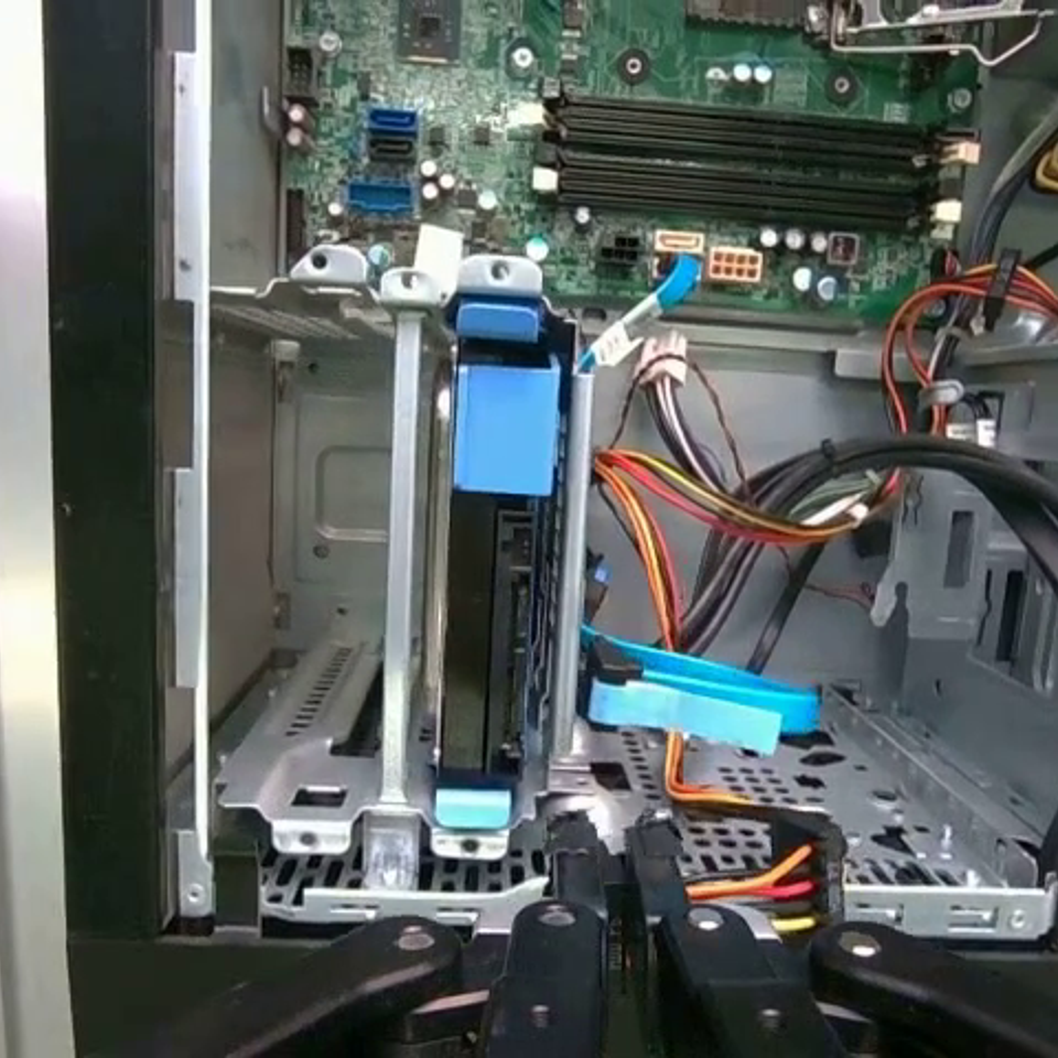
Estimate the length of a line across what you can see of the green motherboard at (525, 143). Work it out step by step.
Real span ≈ 23.7 cm
Endpoints: (289, 128), (956, 171)
Span in the image = sqrt((956 - 289)^2 + (171 - 128)^2) = 668 px
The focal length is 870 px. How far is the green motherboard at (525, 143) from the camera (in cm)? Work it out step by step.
Distance from the camera = focal length * real span / span in the image = 870 * 23.7 / 668 = 30.9 cm
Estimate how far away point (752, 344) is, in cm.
33.7
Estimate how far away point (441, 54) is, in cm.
30.6
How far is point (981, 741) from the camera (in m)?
0.298
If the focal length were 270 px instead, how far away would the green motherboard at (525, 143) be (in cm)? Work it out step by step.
Distance from the camera = focal length * real span / span in the image = 270 * 23.7 / 668 = 9.6 cm
